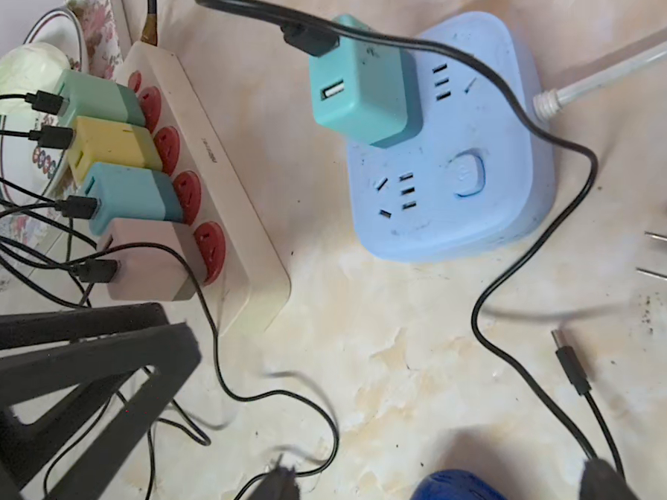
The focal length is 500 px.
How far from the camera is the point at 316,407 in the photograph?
0.970 ft

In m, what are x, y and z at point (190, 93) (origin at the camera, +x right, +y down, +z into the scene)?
(-0.106, -0.117, 0.419)

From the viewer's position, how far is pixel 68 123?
0.365m

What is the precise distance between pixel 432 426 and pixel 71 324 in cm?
16.0

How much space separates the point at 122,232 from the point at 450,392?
196mm

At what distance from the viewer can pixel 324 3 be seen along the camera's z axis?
1.069 feet

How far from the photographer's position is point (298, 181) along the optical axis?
1.085 feet

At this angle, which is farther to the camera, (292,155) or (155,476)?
(155,476)

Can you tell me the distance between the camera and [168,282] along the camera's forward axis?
1.017 feet

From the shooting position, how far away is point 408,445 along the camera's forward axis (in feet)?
0.843

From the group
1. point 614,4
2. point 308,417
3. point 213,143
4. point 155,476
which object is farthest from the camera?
point 155,476

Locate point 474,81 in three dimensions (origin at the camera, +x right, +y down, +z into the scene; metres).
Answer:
(0.062, -0.070, 0.209)

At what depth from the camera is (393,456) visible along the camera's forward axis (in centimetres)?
26.3

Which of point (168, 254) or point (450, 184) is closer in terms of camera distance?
point (450, 184)

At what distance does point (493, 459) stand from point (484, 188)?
11.5cm

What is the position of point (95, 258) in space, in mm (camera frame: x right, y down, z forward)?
(-119, 2, 296)

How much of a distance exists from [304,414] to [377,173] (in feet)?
0.476

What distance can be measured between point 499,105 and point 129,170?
241mm

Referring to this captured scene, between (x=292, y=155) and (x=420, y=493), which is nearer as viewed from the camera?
(x=420, y=493)

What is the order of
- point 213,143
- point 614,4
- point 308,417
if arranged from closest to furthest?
point 614,4 < point 308,417 < point 213,143

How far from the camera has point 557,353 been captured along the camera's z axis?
0.197m

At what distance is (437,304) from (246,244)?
5.23 inches

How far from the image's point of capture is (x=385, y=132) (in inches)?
8.55
